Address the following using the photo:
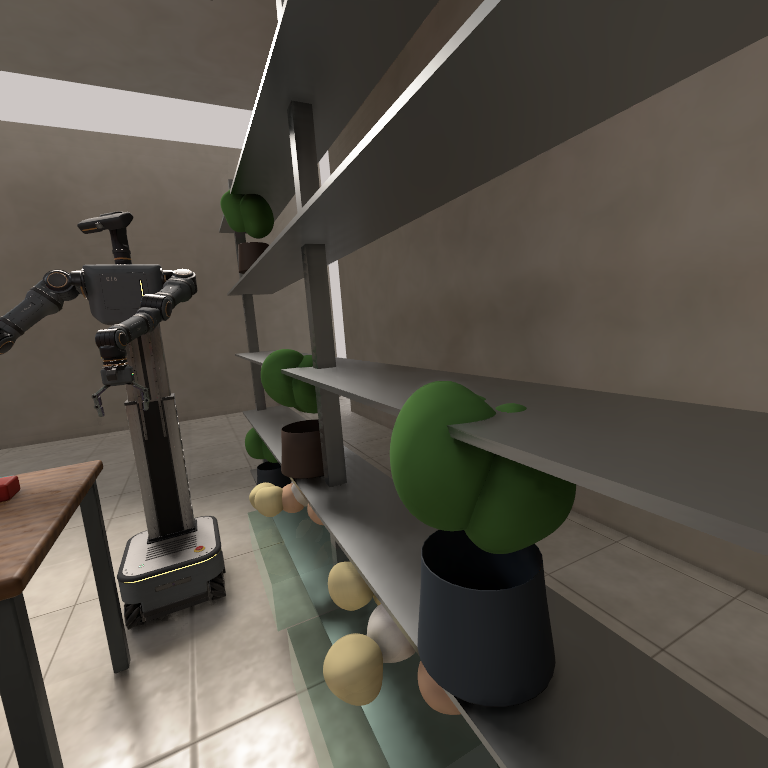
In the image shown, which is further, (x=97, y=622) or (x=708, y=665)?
(x=97, y=622)

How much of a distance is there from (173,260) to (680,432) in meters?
6.358

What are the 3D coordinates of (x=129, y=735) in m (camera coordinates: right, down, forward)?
(-0.795, 1.098, 1.230)

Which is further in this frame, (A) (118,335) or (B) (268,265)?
(B) (268,265)

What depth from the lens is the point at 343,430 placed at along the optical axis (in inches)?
182.93

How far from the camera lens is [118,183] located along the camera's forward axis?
17.048 ft

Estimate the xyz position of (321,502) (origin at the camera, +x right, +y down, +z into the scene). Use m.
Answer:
(-0.216, 0.410, 1.363)

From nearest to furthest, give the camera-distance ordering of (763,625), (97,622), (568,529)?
(763,625) < (97,622) < (568,529)

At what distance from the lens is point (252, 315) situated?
116.44 inches

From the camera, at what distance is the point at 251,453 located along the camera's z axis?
2590 mm

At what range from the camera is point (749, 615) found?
151.4cm

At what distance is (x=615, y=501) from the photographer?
84.06 inches

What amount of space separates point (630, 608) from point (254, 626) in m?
1.544

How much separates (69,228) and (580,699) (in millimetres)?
6648

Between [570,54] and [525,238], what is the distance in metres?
2.162

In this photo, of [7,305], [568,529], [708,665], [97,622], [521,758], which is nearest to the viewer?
[521,758]

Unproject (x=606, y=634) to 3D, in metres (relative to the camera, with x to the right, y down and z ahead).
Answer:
(0.410, 0.462, 0.725)

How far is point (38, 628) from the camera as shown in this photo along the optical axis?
1.731m

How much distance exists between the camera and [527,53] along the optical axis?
44.7cm

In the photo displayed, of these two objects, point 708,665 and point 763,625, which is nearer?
point 708,665

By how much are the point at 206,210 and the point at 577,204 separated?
208.77 inches

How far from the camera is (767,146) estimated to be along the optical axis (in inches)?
55.75

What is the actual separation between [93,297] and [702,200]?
2485 millimetres
